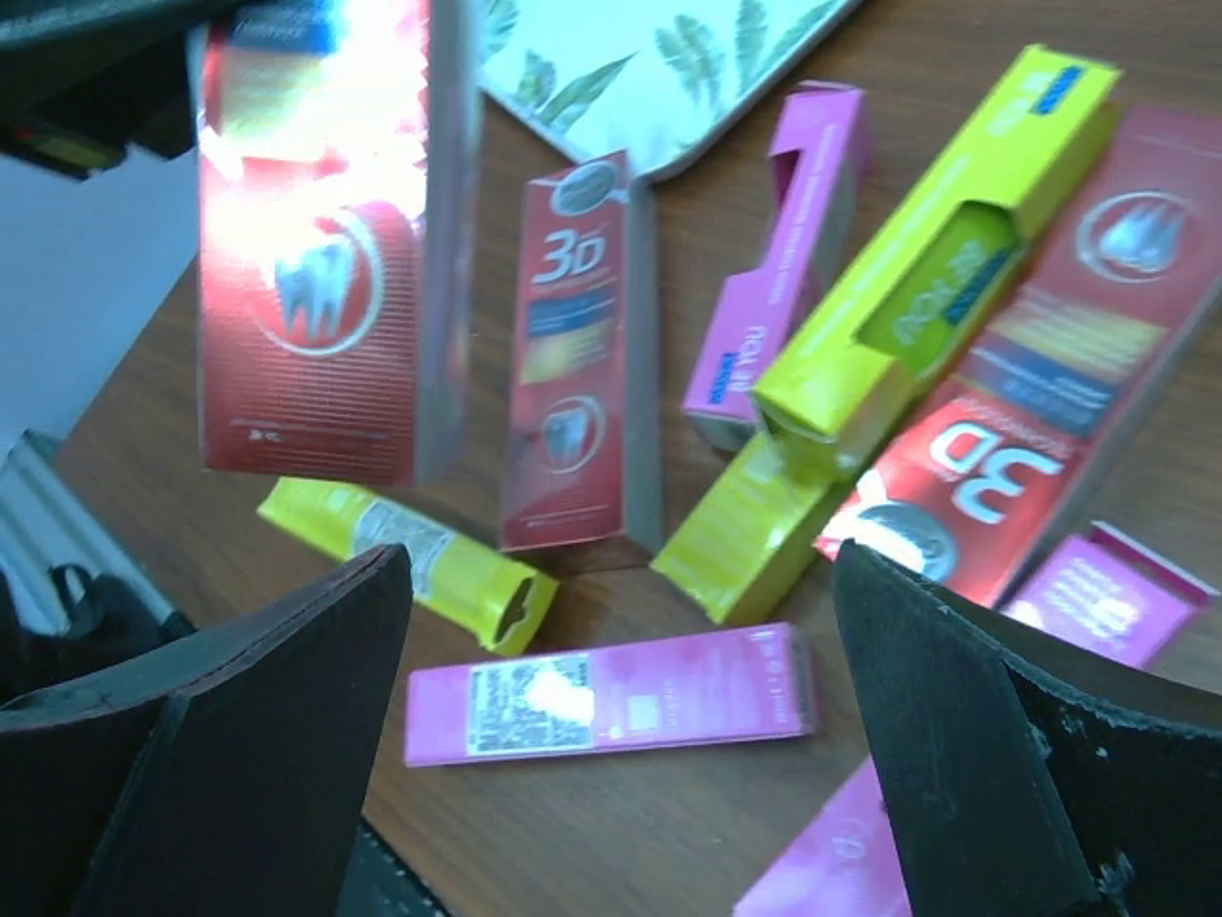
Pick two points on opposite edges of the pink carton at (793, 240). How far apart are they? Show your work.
Physical span ~ 16.5 cm
Edges: (723, 447), (846, 85)
Span in pixels = sqrt((846 - 723)**2 + (447 - 85)**2) = 382 px
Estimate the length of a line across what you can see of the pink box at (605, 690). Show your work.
Physical span ~ 3.6 cm
Edges: (601, 647), (612, 750)
Span in pixels = sqrt((612 - 601)**2 + (750 - 647)**2) = 104 px
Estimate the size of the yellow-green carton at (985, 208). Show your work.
Physical span ~ 16.3 cm
Edges: (782, 459), (1103, 63)
Span in pixels = sqrt((1103 - 782)**2 + (459 - 63)**2) = 510 px
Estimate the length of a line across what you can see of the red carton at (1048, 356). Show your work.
Physical span ~ 5.3 cm
Edges: (995, 317), (1133, 419)
Span in pixels = sqrt((1133 - 995)**2 + (419 - 317)**2) = 172 px
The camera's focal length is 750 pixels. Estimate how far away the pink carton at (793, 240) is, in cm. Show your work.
Depth = focal length * physical span / span in pixels = 750 * 16.5 / 382 = 32.4 cm
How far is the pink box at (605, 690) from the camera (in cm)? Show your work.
Depth = focal length * physical span / span in pixels = 750 * 3.6 / 104 = 26.0 cm
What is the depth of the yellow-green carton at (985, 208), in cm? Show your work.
Depth = focal length * physical span / span in pixels = 750 * 16.3 / 510 = 24.0 cm
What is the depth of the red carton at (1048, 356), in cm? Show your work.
Depth = focal length * physical span / span in pixels = 750 * 5.3 / 172 = 23.1 cm
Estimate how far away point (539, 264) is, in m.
0.356
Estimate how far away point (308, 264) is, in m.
0.172
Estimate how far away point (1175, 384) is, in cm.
26.0
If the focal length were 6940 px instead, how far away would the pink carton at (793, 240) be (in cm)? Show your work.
Depth = focal length * physical span / span in pixels = 6940 * 16.5 / 382 = 299.8 cm
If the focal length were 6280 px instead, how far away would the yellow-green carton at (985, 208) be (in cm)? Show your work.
Depth = focal length * physical span / span in pixels = 6280 * 16.3 / 510 = 200.7 cm
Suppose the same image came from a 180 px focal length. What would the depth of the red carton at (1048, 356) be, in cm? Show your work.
Depth = focal length * physical span / span in pixels = 180 * 5.3 / 172 = 5.5 cm
